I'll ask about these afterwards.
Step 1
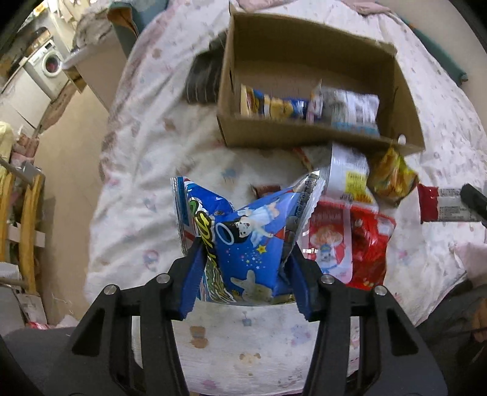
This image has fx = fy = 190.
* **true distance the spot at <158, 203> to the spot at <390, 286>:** 326 millimetres
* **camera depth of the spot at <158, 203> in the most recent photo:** 221 millimetres
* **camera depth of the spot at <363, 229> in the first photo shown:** 175 millimetres
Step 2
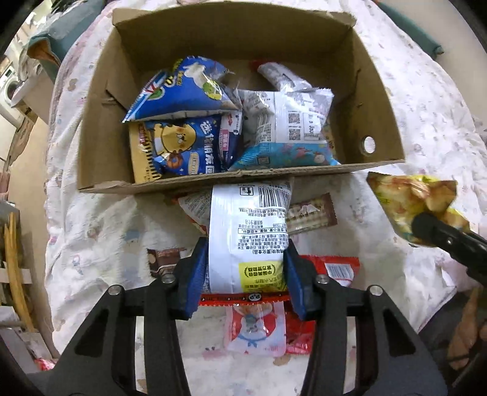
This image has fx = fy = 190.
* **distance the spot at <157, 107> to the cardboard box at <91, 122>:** 62 millimetres
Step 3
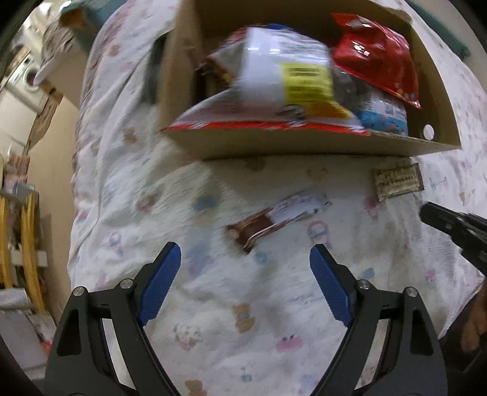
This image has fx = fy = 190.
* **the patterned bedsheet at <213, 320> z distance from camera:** 135 millimetres
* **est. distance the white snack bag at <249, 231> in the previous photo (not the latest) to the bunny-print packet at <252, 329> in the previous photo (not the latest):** 105 millimetres
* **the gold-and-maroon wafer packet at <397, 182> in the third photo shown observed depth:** 161 millimetres
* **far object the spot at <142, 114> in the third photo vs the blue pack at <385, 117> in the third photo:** the spot at <142, 114> in the third photo
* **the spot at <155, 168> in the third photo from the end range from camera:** 235 millimetres
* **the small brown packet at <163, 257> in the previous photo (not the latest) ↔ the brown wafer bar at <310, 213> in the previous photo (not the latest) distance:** 154 millimetres
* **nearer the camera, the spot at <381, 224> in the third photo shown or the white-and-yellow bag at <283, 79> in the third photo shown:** the white-and-yellow bag at <283, 79> in the third photo shown
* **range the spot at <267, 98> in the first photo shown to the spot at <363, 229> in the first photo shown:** 195 millimetres
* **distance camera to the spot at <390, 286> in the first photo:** 171 millimetres
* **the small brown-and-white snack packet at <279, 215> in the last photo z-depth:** 150 millimetres
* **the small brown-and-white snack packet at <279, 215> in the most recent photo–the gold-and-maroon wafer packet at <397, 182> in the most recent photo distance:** 150 millimetres
